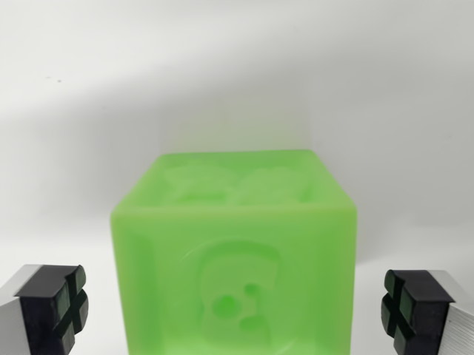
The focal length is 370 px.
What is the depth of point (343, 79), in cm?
12.4
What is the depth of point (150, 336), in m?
0.095
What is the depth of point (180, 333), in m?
0.095
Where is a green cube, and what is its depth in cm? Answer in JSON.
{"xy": [234, 243], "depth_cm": 8.8}
